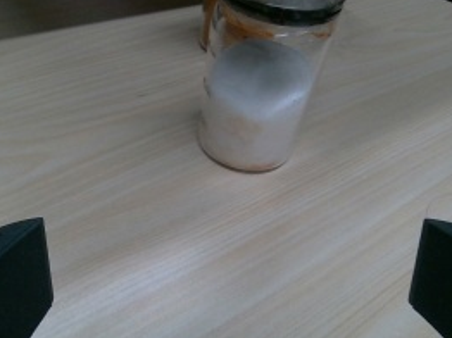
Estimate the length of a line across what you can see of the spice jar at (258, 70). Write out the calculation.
Actual size ~ 7.4 cm
Opposite edges: (207, 52), (312, 89)
Apparent size = sqrt((312 - 207)**2 + (89 - 52)**2) = 111 px
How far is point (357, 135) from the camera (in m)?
0.327
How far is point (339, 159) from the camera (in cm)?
30.2
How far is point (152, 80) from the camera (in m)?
0.354
